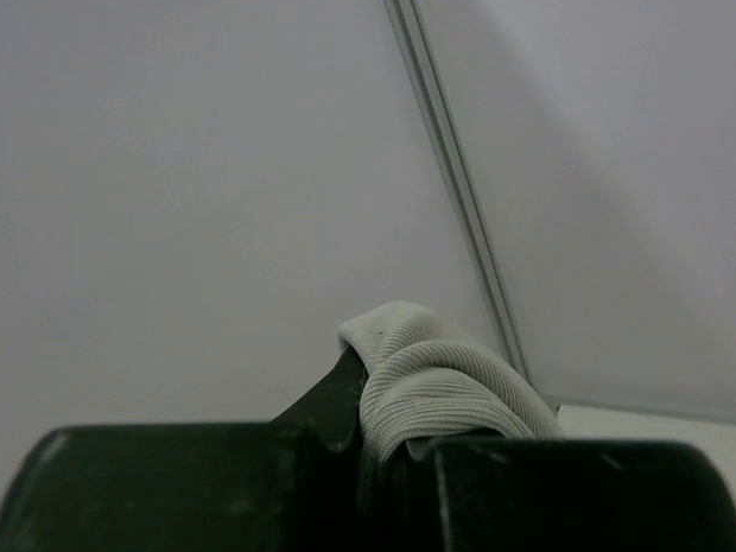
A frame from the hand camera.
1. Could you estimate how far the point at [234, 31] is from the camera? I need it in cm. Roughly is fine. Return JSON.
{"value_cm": 42}
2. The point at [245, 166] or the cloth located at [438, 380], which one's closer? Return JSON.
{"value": "cloth located at [438, 380]"}
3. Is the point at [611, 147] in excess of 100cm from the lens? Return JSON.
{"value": false}
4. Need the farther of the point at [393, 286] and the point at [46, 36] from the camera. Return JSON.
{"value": "point at [393, 286]"}
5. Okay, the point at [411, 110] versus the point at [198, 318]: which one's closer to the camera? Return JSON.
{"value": "point at [198, 318]"}
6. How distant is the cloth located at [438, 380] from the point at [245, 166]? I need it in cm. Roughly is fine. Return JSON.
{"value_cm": 38}
